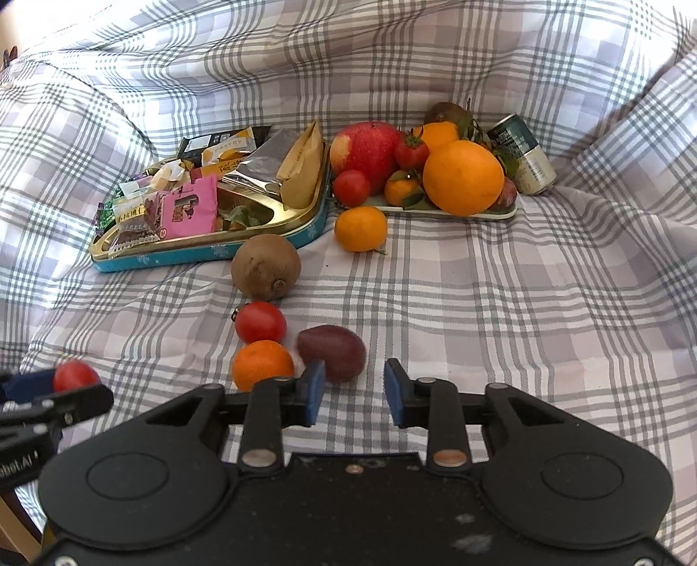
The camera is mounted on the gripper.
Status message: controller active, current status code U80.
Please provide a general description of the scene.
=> A black gripper with two blue-padded fingers faces a wrinkled plaid cloth. Several pieces of produce lie loose on the cloth, while a tin of wrapped items and a plate of fruit stand towards the back. A can lies tilted beside the plate.
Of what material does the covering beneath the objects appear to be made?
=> Woven fabric.
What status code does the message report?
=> U80.
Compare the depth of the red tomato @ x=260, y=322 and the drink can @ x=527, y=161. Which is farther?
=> drink can
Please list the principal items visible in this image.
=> The image shows a gripper, a plaid cloth, a tin of packaged items, a plate of fruit, a can, and loose orange, red, brown and dark purple produce.
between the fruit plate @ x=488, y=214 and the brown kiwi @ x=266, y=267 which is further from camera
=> fruit plate
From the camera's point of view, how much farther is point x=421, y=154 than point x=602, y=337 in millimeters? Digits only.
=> 78
